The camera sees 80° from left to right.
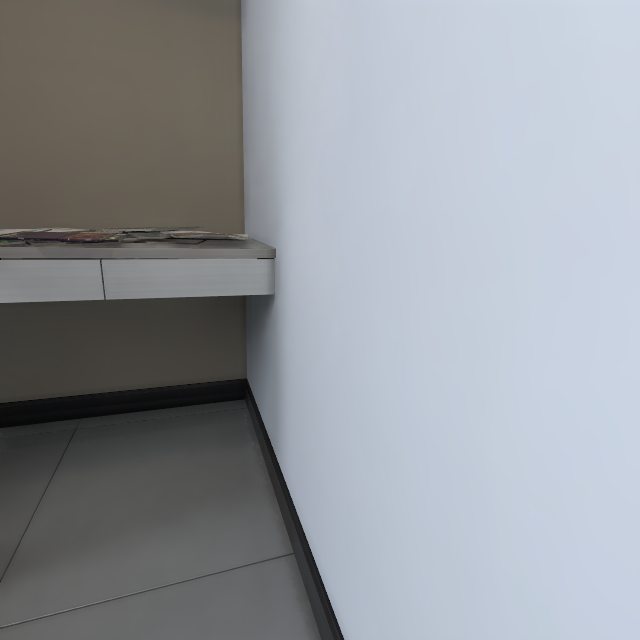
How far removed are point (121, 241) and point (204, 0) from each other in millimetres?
978

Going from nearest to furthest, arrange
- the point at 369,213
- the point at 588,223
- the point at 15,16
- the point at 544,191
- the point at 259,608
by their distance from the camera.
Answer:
the point at 588,223 < the point at 544,191 < the point at 369,213 < the point at 259,608 < the point at 15,16

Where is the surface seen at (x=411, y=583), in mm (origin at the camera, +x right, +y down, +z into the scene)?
(110, 317, 461)

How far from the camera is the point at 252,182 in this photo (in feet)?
4.484

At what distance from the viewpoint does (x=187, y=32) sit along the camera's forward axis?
1367mm

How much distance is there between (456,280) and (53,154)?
1.538 m

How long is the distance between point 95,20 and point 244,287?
107.8 centimetres

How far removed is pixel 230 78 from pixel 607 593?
5.587 feet

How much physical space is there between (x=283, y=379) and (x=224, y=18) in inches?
52.19

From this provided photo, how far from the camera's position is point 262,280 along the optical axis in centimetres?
107.3

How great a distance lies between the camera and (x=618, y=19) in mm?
214

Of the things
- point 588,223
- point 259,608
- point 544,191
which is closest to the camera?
point 588,223

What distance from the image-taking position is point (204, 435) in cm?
149.7

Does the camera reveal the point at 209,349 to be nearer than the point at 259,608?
No

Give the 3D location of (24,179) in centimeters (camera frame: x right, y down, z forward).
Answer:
(-102.4, -48.7, 132.7)

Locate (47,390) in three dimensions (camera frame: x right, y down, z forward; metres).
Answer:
(-1.085, 0.281, 1.525)

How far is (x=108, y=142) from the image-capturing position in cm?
137.7

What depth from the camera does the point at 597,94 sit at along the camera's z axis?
0.743 feet

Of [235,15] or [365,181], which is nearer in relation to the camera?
[365,181]

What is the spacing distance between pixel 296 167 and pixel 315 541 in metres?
0.820

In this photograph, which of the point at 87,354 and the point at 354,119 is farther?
the point at 87,354

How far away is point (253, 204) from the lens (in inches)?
53.99

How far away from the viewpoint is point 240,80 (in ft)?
4.788
